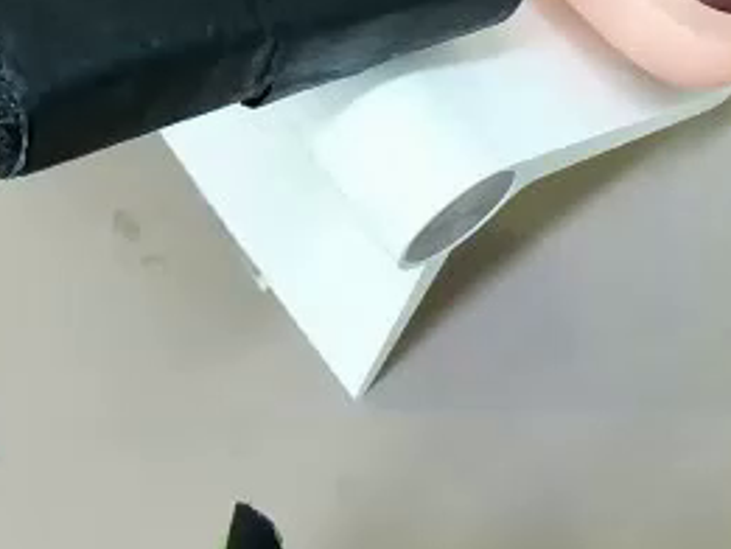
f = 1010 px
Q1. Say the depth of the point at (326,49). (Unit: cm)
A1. 13.1 centimetres

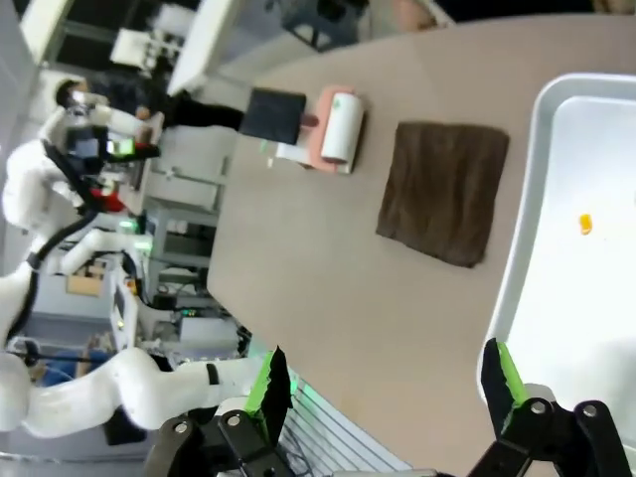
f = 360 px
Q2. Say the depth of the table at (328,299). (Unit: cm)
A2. 55.3 centimetres

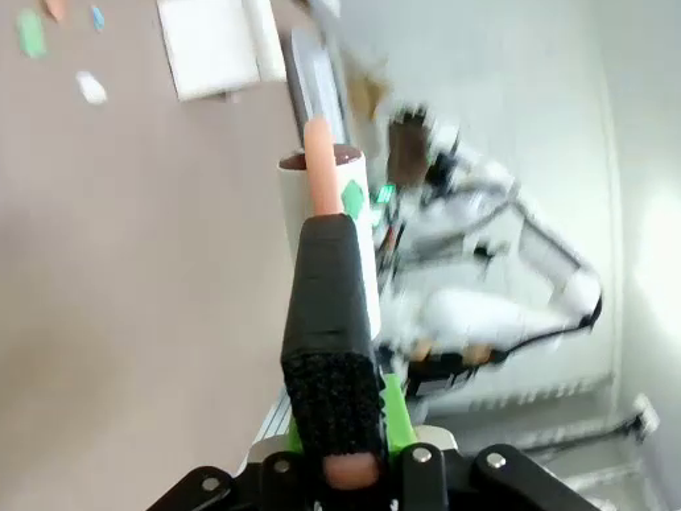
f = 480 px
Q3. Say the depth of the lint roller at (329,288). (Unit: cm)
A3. 11.4 centimetres

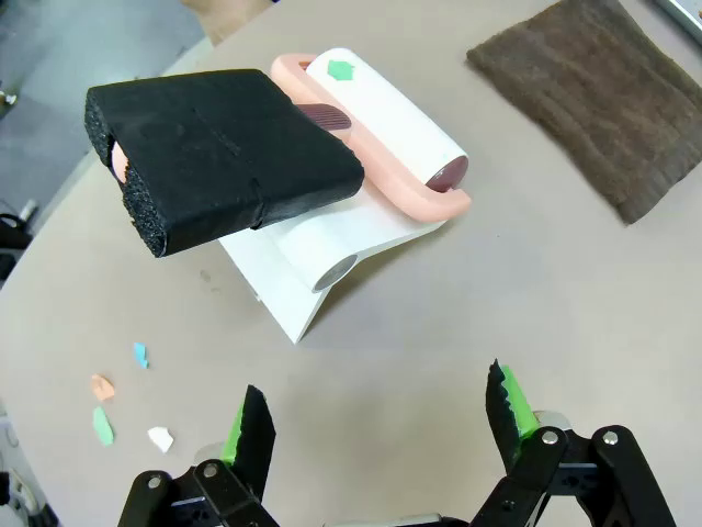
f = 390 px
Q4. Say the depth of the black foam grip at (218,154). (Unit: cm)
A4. 11.9 centimetres

